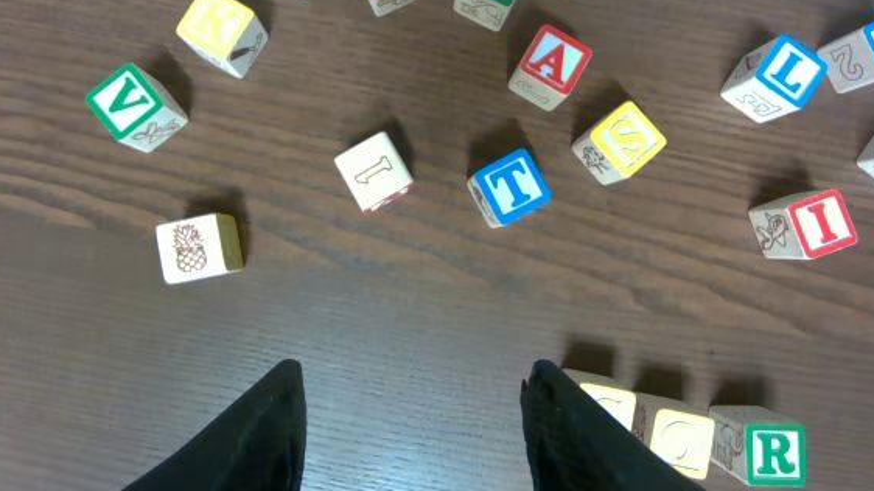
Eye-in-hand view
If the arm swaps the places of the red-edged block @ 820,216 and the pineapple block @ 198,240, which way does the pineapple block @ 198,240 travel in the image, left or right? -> right
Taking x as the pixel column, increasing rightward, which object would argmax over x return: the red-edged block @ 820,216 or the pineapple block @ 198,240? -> the red-edged block
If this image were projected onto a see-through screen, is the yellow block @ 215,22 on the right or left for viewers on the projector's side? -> left
